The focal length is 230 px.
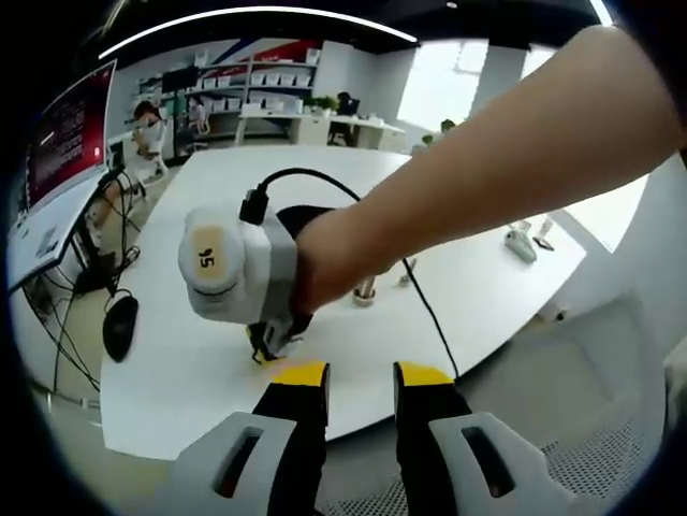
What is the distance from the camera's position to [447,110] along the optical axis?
2970 millimetres

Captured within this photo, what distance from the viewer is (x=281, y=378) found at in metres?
0.084

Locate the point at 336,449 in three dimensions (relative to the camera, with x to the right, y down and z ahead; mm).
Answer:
(-23, 209, 190)

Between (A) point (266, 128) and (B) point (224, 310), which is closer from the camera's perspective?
(B) point (224, 310)

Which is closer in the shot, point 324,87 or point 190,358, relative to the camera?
point 190,358

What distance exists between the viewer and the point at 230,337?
26.1cm

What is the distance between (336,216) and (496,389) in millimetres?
352

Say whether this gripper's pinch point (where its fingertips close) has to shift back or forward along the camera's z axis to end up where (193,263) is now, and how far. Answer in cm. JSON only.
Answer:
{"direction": "back", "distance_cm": 3.1}

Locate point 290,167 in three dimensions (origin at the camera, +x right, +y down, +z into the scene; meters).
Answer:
(-0.250, -0.355, 0.775)

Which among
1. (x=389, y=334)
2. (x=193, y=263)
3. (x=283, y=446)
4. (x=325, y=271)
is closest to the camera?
(x=283, y=446)

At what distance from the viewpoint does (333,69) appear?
3812mm

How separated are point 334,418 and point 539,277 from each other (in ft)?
2.339

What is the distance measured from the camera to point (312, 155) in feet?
3.096

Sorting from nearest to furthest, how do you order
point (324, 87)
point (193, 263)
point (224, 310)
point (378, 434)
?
point (193, 263) → point (224, 310) → point (378, 434) → point (324, 87)

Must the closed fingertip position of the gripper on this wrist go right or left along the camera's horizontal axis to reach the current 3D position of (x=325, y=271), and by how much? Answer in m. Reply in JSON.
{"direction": "left", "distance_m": 0.019}

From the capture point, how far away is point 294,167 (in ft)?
2.573

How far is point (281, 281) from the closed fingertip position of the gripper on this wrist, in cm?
6.1

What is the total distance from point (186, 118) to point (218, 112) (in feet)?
3.244

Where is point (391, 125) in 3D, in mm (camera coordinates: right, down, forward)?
(712, -2856, 4116)

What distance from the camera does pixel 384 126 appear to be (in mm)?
2891

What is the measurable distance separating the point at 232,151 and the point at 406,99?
413.4cm

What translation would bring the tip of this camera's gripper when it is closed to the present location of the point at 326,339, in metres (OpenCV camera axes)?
(-0.039, 0.054, 0.173)

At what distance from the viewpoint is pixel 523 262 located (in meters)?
0.605

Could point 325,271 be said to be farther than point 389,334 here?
No

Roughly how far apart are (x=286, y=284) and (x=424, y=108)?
4.440m

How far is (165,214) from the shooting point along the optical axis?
0.424 metres

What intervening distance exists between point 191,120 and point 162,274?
182.71 inches
